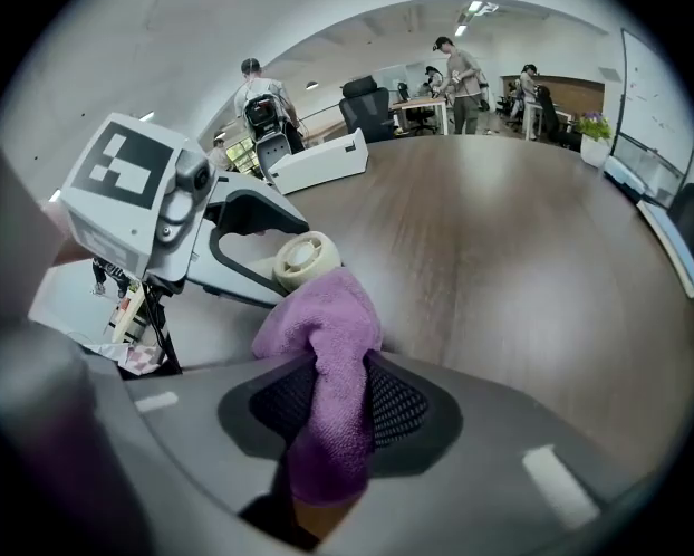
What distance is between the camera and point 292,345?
0.101 metres

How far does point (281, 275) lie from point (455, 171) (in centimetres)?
34.0

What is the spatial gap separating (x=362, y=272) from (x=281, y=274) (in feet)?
0.281

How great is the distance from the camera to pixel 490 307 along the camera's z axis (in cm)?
11.8

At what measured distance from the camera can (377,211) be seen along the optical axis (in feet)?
0.797

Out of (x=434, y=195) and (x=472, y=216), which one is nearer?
(x=472, y=216)

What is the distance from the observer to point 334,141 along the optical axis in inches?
15.28

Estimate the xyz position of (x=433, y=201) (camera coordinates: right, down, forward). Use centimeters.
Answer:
(12.6, -11.0, 21.7)

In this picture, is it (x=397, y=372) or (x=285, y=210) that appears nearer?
(x=397, y=372)

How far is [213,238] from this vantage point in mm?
109

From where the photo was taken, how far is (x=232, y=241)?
37.9cm

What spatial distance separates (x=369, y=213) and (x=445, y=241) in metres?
0.121

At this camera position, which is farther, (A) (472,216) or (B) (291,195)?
(B) (291,195)

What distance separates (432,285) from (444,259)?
3.4 cm

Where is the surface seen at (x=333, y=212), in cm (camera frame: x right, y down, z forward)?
(-2.4, -11.5, 28.3)

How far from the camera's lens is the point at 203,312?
0.808 ft

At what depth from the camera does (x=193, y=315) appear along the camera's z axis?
0.828 feet

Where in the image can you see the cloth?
[325, 348]
